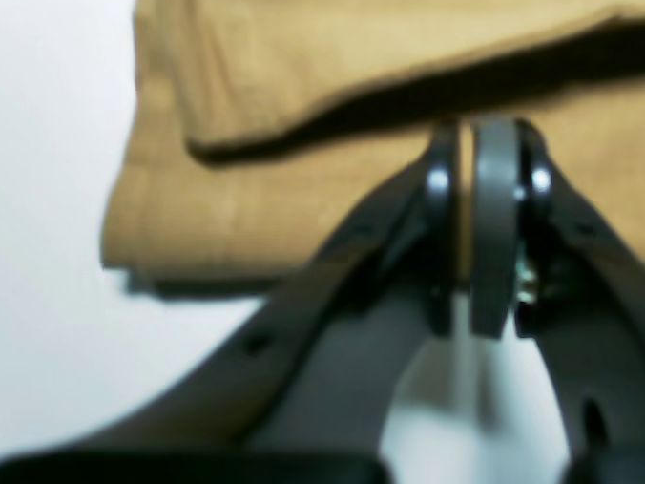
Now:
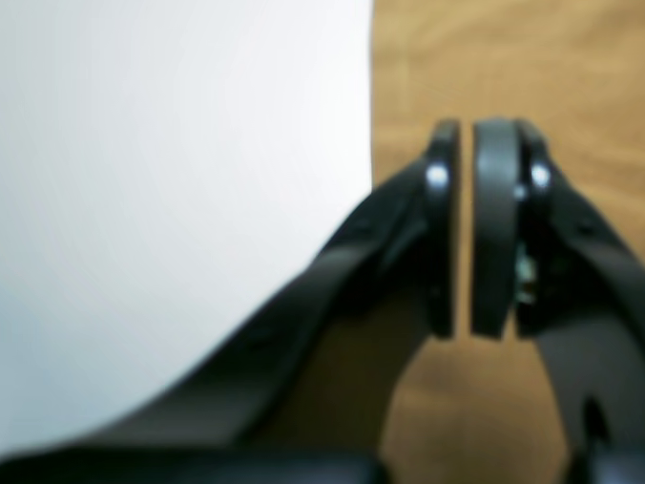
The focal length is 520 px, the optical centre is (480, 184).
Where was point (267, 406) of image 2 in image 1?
on the gripper
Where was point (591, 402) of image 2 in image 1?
on the gripper
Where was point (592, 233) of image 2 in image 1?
on the gripper
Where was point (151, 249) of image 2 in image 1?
out of view
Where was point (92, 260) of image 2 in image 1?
out of view
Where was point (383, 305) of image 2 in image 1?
on the gripper
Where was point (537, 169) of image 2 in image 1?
on the gripper
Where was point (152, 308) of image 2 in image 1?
out of view
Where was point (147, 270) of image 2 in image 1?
out of view
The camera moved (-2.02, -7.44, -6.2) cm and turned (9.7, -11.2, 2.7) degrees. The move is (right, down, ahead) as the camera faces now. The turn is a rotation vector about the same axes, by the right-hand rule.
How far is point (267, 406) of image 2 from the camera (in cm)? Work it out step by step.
Same point in image 1: it moves with the camera, so can't triangulate
Estimated depth ~ 5.2 cm
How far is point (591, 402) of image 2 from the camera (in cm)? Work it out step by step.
Same point in image 1: it moves with the camera, so can't triangulate
Estimated depth ~ 7.8 cm
